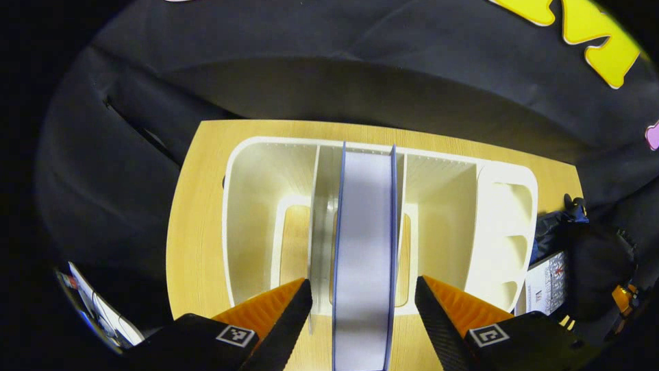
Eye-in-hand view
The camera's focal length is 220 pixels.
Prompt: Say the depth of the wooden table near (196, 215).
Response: It's about 35.1 cm away.

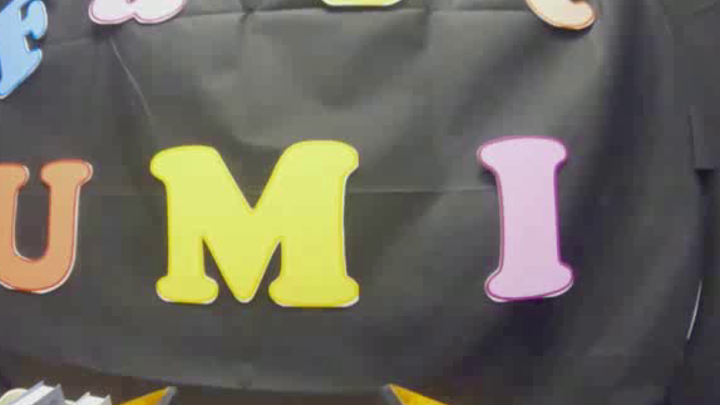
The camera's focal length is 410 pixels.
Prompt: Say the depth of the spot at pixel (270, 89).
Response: It's about 68.6 cm away.

